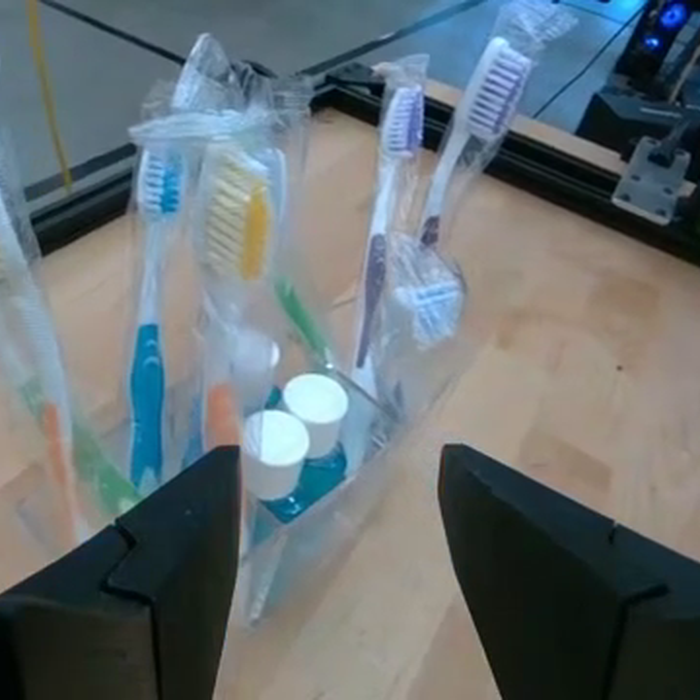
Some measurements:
In the image, to point at the toothbrush at 160,183, up or down for the end effector? Tell me briefly.
=> It has to go up to point at the toothbrush at 160,183.
Before grasping the toothbrush at 160,183, does the gripper need to go left? Reply YES or NO.
=> YES
how far do the fingers have to go forward to get to the toothbrush at 160,183
Tell me briefly.
=> 0.100 m from the fingertips.
